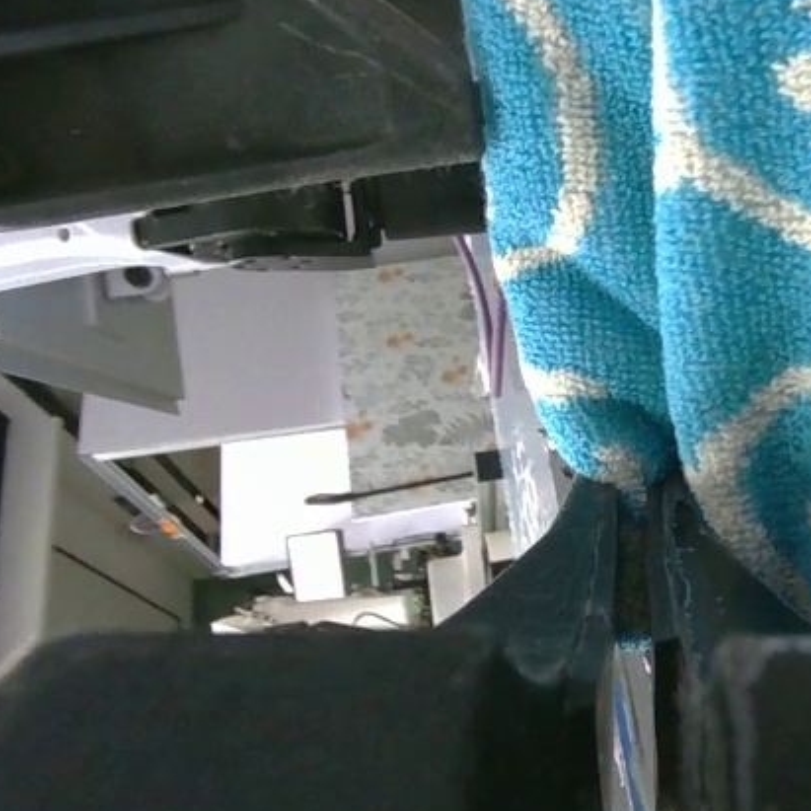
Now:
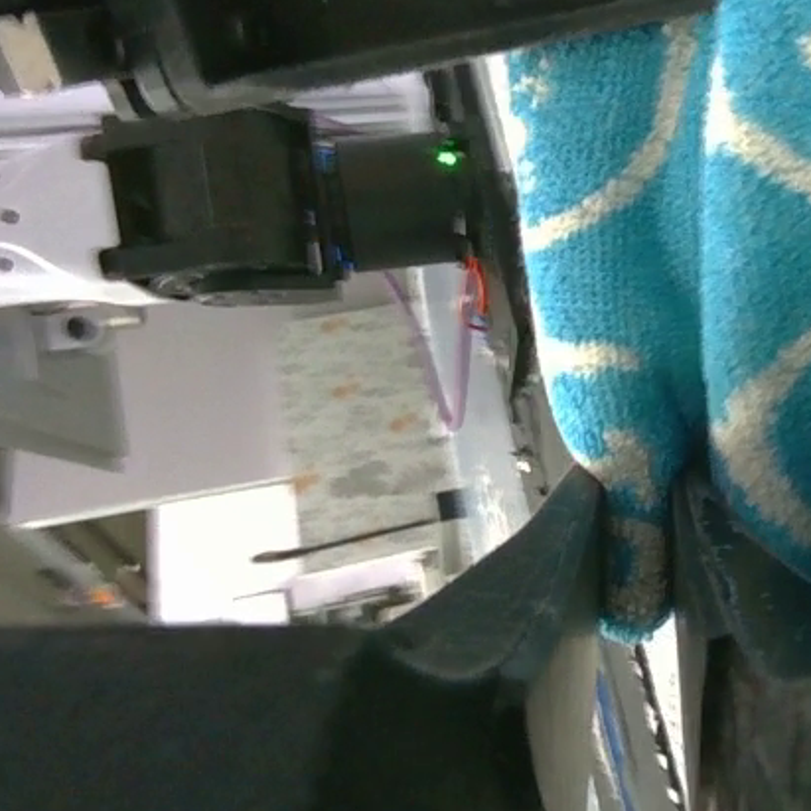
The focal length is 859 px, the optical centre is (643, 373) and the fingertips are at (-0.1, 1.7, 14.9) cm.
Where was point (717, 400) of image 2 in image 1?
[688, 443]
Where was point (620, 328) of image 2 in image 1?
[588, 359]
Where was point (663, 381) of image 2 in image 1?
[637, 410]
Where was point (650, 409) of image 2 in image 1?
[631, 428]
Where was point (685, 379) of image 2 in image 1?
[657, 411]
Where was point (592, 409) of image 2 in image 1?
[574, 433]
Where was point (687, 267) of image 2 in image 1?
[649, 307]
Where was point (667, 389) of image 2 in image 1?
[643, 415]
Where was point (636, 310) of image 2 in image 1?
[604, 342]
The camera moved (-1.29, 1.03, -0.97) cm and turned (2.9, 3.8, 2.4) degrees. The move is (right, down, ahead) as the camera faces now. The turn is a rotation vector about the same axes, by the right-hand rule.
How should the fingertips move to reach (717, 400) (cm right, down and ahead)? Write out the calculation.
Same point in image 1: (688, 443)
Lens distortion: small
Without the rotation = (688, 443) rotated by (-2.9, -3.8, -2.4) degrees = (635, 486)
Shift in y = 486 − 400 = 86 px
Pixels from centre = 486 − 373 = 113 px
Depth = (focal length × move down − pixels from centre × move ahead) ÷ shift = (859 × 1.03 − 113 × (-0.97)) ÷ 86 = (884.77 − (-109.61)) ÷ 86 = 994.38 ÷ 86 = 11.6 cm
Right of the camera = (x − centre x) × depth ÷ focal length = (717 − 643) × 11.6 ÷ 859 = 1.0 cm
Down from the camera = (y − centre y) × depth ÷ focal length = (400 − 373) × 11.6 ÷ 859 = 0.4 cm
Offset = (right, down, depth) − fingertips = (1.0, 0.4, 11.6) − (-0.1, 1.7, 14.9) = (1.1, -1.3, -3.3) cm
Would closing now pinch that exact spot? no
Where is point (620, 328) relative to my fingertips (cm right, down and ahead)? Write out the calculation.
Same point in image 1: (588, 359)
Lens distortion: small
Without the rotation = (588, 359) rotated by (-2.9, -3.8, -2.4) degrees = (531, 406)
Shift in x = 531 − 620 = -89 px
Pixels from centre = 531 − 643 = -112 px
Depth = (focal length × move right − pixels from centre × move ahead) ÷ shift = (859 × (-1.29) − (-112) × (-0.97)) ÷ (-89) = (-1108.11 − 108.64) ÷ (-89) = -1216.75 ÷ (-89) = 13.7 cm
Right of the camera = (x − centre x) × depth ÷ focal length = (620 − 643) × 13.7 ÷ 859 = -0.4 cm
Down from the camera = (y − centre y) × depth ÷ focal length = (328 − 373) × 13.7 ÷ 859 = -0.7 cm
Offset = (right, down, depth) − fingertips = (-0.4, -0.7, 13.7) − (-0.1, 1.7, 14.9) = (-0.3, -2.4, -1.2) cm
Would closing now pinch that exact spot? no
